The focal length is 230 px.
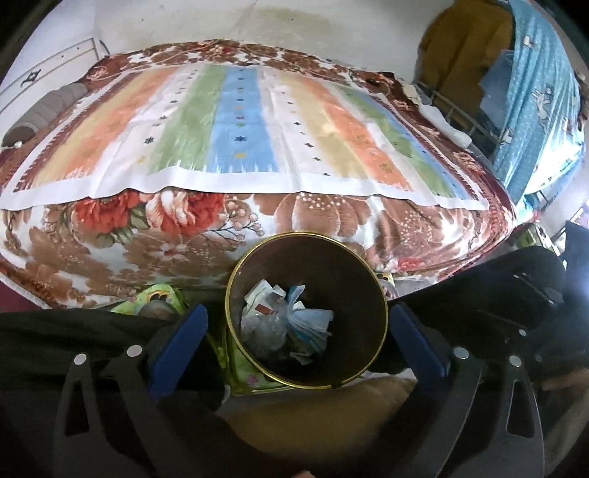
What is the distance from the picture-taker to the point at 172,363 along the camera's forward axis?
0.228 ft

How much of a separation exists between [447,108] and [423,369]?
1.520 m

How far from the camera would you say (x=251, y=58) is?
83.8 cm

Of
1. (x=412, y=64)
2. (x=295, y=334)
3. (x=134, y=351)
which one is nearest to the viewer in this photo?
(x=134, y=351)

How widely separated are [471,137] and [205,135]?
50.27 inches

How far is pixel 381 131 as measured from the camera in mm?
645

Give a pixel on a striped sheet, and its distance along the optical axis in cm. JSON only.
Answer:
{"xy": [239, 121], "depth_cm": 43.9}

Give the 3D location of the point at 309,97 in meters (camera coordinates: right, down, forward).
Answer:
(0.038, -0.490, 0.646)

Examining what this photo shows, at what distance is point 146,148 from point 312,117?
1.383 ft

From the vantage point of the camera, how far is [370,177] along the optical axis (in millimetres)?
420

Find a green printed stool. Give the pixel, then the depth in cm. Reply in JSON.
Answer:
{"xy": [162, 298], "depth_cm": 47.8}

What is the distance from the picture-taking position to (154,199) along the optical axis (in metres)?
0.273

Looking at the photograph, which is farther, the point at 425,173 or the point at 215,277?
the point at 425,173

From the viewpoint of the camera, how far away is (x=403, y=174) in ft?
1.636

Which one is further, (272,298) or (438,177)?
(438,177)

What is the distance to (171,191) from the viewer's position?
0.283 m

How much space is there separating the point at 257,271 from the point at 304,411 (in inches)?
9.41

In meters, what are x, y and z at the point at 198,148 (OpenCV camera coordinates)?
(-0.178, -0.169, 0.350)

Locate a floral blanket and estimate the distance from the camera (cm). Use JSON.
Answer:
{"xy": [331, 213], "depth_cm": 36.4}

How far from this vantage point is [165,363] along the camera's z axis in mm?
65
